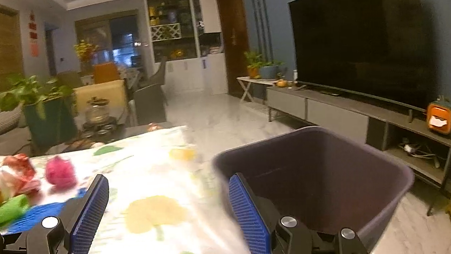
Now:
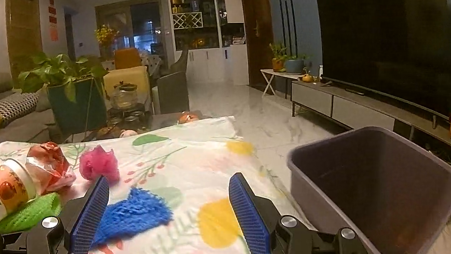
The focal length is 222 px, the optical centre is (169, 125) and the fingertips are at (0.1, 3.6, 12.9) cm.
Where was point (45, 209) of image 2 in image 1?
[15, 207]
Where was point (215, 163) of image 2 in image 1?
[156, 168]
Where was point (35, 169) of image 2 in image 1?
[8, 176]
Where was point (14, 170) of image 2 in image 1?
out of view
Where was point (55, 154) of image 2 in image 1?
[24, 163]
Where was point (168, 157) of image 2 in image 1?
[117, 164]
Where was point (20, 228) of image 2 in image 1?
out of view
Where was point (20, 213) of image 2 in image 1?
out of view
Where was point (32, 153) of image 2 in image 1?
[6, 162]
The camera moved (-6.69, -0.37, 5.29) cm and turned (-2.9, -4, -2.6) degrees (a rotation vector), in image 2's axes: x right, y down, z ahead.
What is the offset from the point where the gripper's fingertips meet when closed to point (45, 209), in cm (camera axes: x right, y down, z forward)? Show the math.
In image 1: (15, 207)
Lens distortion: too large to triangulate
Estimated depth ≈ 22.8 cm
Right of the camera ≈ -15.3 cm
Down from the camera ≈ 10.4 cm
From the fingertips = (right, down, depth) - fingertips = (-15.3, 10.4, 22.8) - (0.1, 3.6, 12.9) = (-15.4, 6.8, 9.9) cm
Between the fingers? no
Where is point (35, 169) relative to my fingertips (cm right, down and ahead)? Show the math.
In image 1: (8, 176)
Lens distortion: too large to triangulate
Estimated depth ≈ 25.7 cm
Right of the camera ≈ -18.2 cm
Down from the camera ≈ 6.0 cm
From the fingertips = (right, down, depth) - fingertips = (-18.2, 6.0, 25.7) - (0.1, 3.6, 12.9) = (-18.3, 2.4, 12.8) cm
Between the fingers? no
